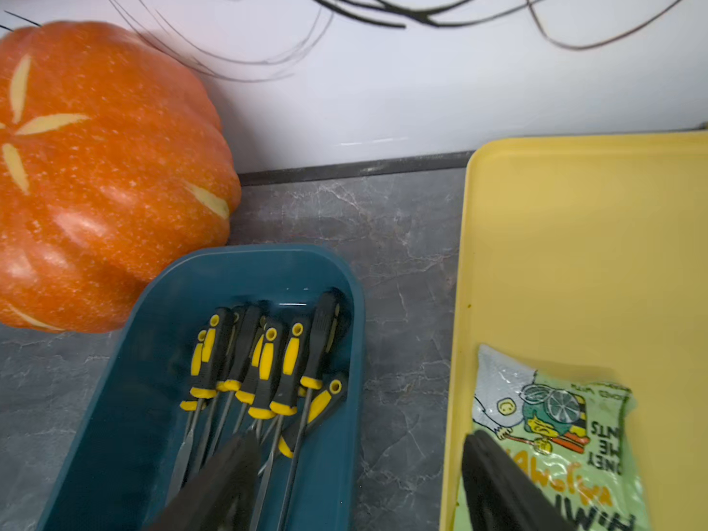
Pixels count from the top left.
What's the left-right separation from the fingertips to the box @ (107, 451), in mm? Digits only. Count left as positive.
162
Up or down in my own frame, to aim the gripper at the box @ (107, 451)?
down
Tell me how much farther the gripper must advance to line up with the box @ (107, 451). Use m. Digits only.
0.07
